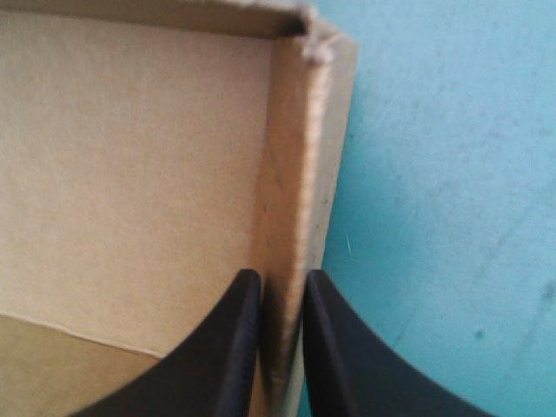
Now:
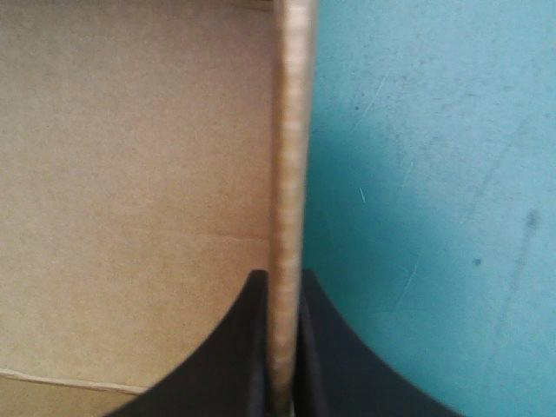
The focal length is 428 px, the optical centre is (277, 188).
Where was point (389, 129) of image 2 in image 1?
[392, 166]
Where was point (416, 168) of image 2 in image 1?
[420, 218]
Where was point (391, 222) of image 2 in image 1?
[383, 278]
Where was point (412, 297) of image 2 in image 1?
hidden
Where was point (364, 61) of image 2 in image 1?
[368, 76]
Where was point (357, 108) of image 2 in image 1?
[352, 136]
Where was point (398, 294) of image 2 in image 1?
hidden
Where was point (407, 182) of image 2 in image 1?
[407, 234]
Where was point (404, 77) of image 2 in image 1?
[416, 104]
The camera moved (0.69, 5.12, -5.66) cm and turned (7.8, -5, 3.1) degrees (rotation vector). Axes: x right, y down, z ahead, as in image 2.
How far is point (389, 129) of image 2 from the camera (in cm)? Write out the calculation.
Same point in image 1: (392, 166)
Lens distortion: small
Without the rotation = (392, 166) rotated by (-7.8, 5, -3.1) degrees = (434, 217)
Shift in y = 217 - 129 = 88 px
Pixels from centre = 217 - 188 = 29 px
Depth = (focal length × move down - pixels from centre × move ahead) / shift = (428 × 5.12 - 29 × (-5.66)) / 88 = (2191.36 - (-164.14)) / 88 = 2355.5 / 88 = 26.8 cm
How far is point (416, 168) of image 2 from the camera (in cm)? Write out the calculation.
Same point in image 1: (420, 218)
Lens distortion: small
Without the rotation = (420, 218) rotated by (-7.8, 5, -3.1) degrees = (469, 270)
Shift in y = 270 - 168 = 102 px
Pixels from centre = 270 - 188 = 82 px
Depth = (focal length × move down - pixels from centre × move ahead) / shift = (428 × 5.12 - 82 × (-5.66)) / 102 = (2191.36 - (-464.12)) / 102 = 2655.48 / 102 = 26.0 cm
